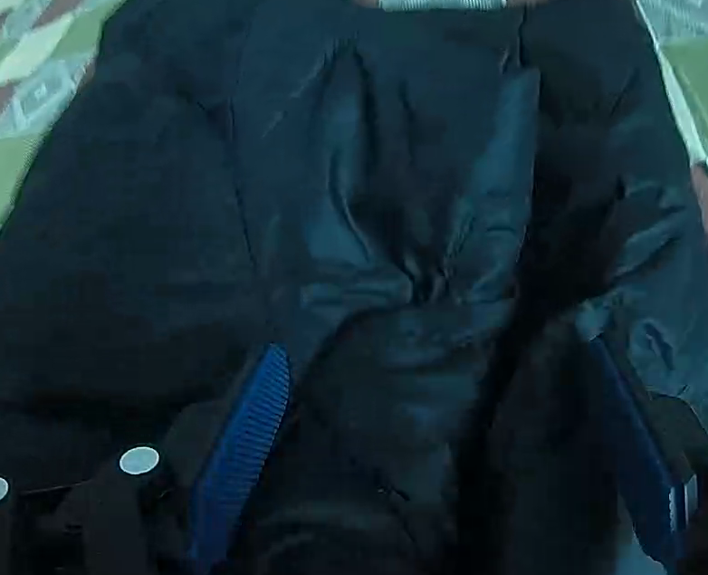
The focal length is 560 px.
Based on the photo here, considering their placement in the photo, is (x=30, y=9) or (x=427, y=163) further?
(x=30, y=9)

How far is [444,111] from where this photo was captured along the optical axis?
16.6 centimetres

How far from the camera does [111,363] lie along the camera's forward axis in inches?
6.04

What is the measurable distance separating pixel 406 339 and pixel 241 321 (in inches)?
1.82

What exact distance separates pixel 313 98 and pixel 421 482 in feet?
0.400

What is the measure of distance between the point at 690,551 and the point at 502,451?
6.3cm

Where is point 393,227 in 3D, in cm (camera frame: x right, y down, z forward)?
(1.1, -1.7, 15.8)

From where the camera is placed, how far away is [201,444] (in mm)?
87

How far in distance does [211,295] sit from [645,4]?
0.356 metres

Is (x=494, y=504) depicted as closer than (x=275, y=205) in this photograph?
Yes

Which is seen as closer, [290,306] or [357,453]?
[357,453]

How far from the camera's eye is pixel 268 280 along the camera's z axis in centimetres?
15.7

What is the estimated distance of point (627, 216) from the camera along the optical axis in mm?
141

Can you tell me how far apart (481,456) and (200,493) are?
0.240 feet

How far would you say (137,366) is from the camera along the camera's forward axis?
0.152 m

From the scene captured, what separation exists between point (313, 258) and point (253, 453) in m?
0.071

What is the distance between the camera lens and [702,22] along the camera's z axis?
29.7cm

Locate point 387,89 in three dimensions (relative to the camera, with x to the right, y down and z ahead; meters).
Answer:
(0.010, -0.064, 0.174)

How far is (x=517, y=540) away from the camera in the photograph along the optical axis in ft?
0.362

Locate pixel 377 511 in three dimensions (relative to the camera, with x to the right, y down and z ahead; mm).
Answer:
(4, 52, 123)

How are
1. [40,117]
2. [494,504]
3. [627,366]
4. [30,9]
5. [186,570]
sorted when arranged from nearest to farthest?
[186,570]
[627,366]
[494,504]
[40,117]
[30,9]

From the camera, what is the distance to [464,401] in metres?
0.133

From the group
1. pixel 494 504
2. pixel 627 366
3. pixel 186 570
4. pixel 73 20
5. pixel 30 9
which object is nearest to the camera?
pixel 186 570
